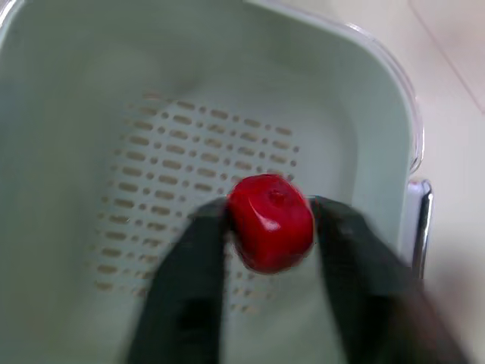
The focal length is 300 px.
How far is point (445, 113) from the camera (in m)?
0.201
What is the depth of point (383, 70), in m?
0.127
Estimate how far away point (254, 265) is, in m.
0.088
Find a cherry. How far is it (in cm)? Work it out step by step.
Pixel: (271, 222)
Opposite edges: (261, 174), (283, 270)
Apparent size = √((283 − 261)² + (270 − 174)²) = 98 px
Actual size ≈ 2.9 cm
Depth = focal length × actual size ÷ apparent size = 300 × 2.9 ÷ 98 = 8.9 cm
